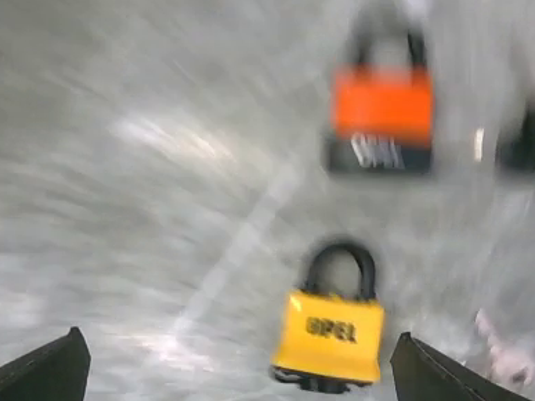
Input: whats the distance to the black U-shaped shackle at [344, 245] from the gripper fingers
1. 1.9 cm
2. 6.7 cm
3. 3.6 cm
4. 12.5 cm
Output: 4
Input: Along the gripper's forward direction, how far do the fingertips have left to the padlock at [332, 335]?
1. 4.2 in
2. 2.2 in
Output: 2
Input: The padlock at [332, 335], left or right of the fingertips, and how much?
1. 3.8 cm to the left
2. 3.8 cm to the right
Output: 2
